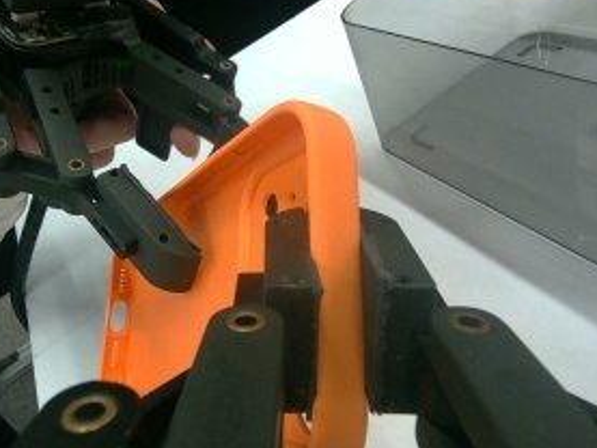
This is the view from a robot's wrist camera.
What is the distance between the camera and the case at 238,216?
Answer:
165 mm.
nearer the camera? the box at 580,130 or point 244,108
Answer:
The box at 580,130.
Depth of point 395,177 from the viewer?
Answer:
308 mm.
am i right that point 455,416 is further from camera than point 95,201
(Y/N)
Answer:
N.
Work out whether point 210,186 or point 341,373 is the more distant one.
Answer:
Point 210,186.
